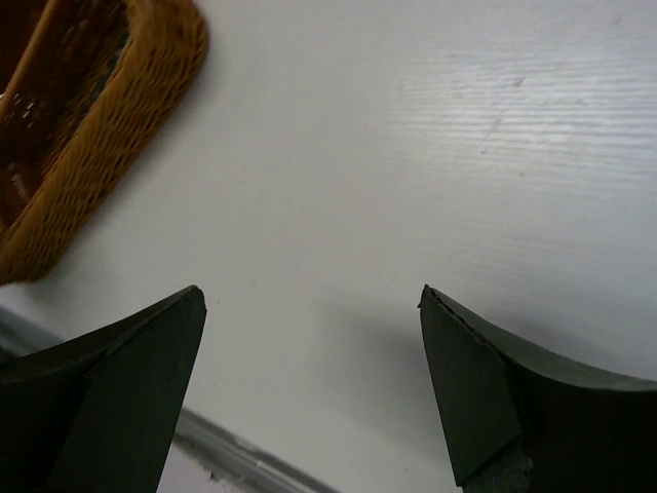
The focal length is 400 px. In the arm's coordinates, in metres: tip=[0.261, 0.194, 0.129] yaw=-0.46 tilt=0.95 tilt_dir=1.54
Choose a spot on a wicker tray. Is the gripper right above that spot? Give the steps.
Wicker tray: at (53, 182)
Where the gripper would land: (412, 271)
Offset right in the image ≈ -0.279 m
Offset up in the image ≈ 0.064 m
Image right, in the arm's axes = (cos(yaw), sin(yaw)) = (cos(-0.46), sin(-0.46)) = (0.896, -0.444)
Image up, in the arm's axes = (-sin(yaw), cos(yaw)) = (0.444, 0.896)
Move = offset right · image right + offset up · image up = -0.279 · (0.896, -0.444) + 0.064 · (0.444, 0.896) = (-0.222, 0.181) m
Target = tip + move = (0.261, 0.194) + (-0.222, 0.181) = (0.039, 0.375) m
Distance to move = √((-0.222)² + 0.181²) = 0.286 m
Lined up (within 0.02 m)? 0.286 ≥ 0.02, so no
